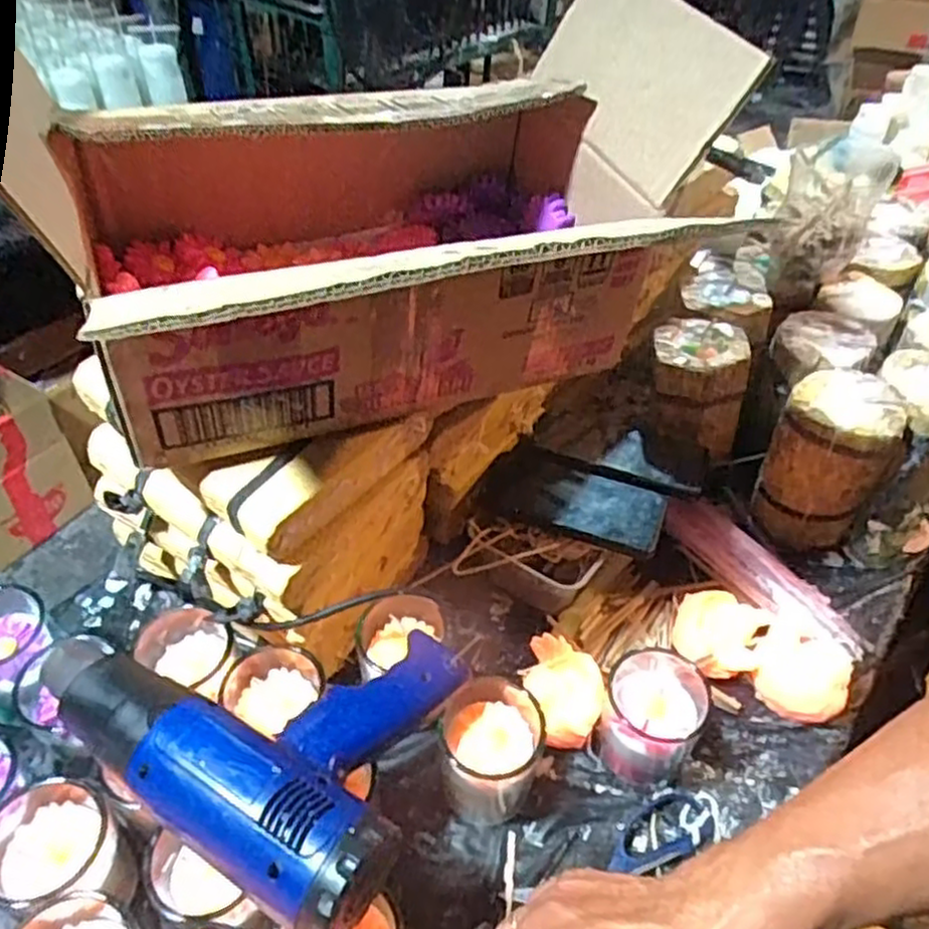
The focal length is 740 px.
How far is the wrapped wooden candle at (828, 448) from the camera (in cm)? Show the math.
Opposite edges: (863, 373), (798, 551)
Physical size ≈ 17.8 cm
Apparent size = √((863 − 798)² + (551 − 373)²) = 189 px
Depth = focal length × physical size / apparent size = 740 × 17.8 / 189 = 69.7 cm
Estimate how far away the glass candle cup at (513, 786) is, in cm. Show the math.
Opposite edges: (492, 676), (492, 826)
Physical size ≈ 10.8 cm
Apparent size = 826 − 676 = 150 px
Depth = focal length × physical size / apparent size = 740 × 10.8 / 150 = 53.3 cm
